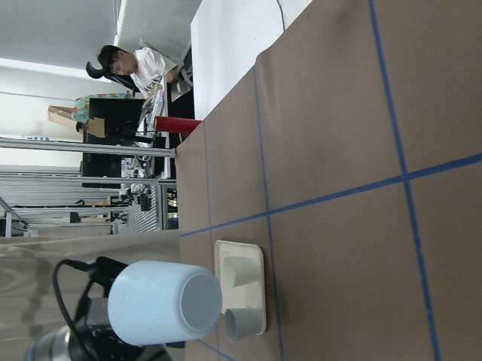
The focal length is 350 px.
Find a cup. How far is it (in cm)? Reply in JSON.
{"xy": [243, 321], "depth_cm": 82.3}
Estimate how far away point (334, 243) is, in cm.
63.4
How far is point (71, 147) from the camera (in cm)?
143.6
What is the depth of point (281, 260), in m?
0.79
